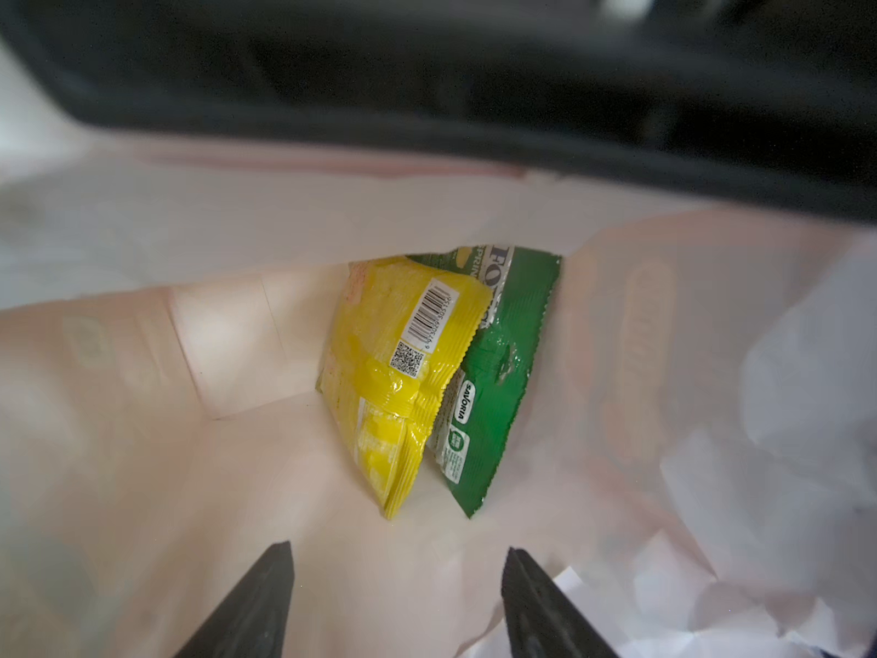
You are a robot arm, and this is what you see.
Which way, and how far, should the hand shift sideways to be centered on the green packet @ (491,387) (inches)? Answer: 1.9 inches right
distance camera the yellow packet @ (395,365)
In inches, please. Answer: 7.6 inches
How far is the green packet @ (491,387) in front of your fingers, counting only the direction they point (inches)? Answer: 3.7 inches
